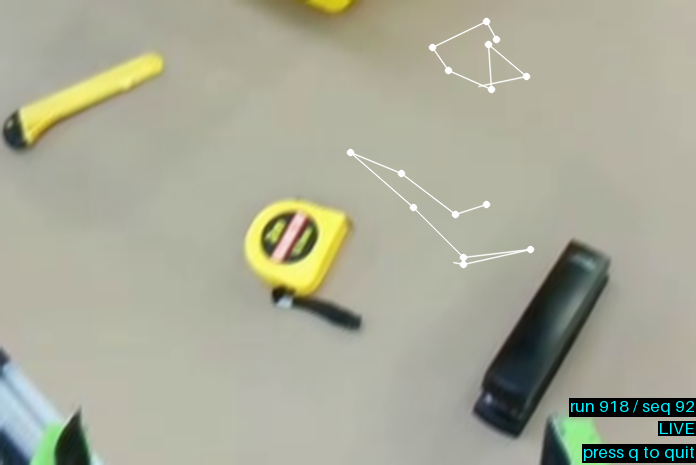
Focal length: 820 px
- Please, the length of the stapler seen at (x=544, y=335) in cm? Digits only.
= 11.9
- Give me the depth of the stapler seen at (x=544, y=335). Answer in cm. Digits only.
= 44.3
